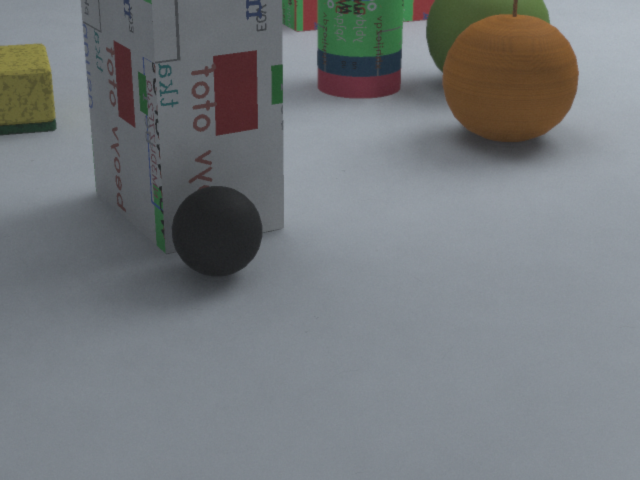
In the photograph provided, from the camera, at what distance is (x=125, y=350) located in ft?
1.425

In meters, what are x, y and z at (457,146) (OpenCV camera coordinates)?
(0.081, -0.055, 0.662)

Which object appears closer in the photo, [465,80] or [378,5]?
[465,80]

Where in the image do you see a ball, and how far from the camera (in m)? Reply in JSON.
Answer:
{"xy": [217, 231], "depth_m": 0.472}

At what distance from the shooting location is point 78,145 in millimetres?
661

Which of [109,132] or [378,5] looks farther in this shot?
[378,5]

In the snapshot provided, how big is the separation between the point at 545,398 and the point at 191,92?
0.674 feet

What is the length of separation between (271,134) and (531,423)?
0.200 meters

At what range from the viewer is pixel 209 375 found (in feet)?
1.368

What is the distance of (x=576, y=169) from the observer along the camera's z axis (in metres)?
0.626

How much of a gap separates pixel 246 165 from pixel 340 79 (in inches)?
9.65

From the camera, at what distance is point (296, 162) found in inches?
25.00

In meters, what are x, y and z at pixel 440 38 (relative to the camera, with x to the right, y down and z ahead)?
(0.080, -0.134, 0.746)

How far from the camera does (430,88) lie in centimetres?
77.7

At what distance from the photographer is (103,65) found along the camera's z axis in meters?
0.539

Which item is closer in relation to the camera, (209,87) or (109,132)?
(209,87)

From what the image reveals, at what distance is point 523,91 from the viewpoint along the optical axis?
62.7cm

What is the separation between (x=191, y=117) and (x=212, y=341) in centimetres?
11.2
